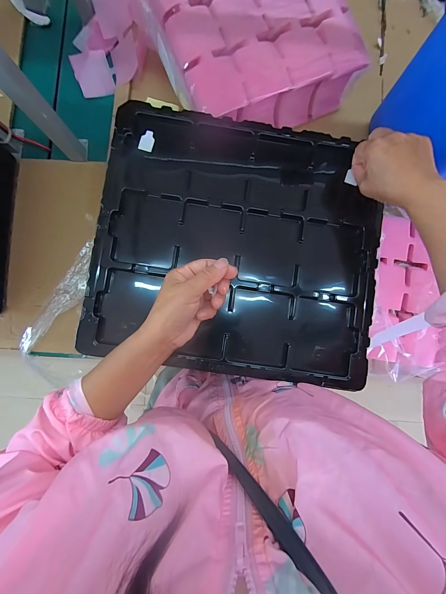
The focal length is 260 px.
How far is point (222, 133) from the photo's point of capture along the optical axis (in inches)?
13.77

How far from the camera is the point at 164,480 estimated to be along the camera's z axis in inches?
7.65

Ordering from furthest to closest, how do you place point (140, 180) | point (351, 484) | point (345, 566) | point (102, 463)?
point (140, 180) > point (102, 463) > point (351, 484) > point (345, 566)

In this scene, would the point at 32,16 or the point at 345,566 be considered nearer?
the point at 345,566

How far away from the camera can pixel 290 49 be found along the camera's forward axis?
45.0 centimetres

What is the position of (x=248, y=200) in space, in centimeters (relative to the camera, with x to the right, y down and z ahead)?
(3.7, -13.8, 37.0)

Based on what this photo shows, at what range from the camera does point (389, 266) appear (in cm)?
53.9

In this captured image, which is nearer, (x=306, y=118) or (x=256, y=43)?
(x=256, y=43)

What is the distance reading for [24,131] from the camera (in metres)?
0.577

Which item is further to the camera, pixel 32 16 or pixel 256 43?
pixel 32 16

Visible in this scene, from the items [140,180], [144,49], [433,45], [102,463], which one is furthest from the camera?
[144,49]

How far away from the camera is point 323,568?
0.148 metres

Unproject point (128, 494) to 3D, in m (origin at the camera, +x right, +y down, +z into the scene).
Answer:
(-0.064, 0.133, 0.176)

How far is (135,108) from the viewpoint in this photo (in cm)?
34.4

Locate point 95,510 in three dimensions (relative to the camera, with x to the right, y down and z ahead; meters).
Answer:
(-0.085, 0.142, 0.173)

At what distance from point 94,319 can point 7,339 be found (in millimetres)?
353

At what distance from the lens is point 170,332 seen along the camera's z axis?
0.862 ft

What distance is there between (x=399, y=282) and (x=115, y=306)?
544mm

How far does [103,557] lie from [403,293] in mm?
604

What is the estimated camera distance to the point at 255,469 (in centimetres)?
22.5

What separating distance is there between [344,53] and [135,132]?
0.409 m

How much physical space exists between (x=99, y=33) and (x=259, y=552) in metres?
0.894

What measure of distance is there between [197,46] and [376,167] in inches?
15.56
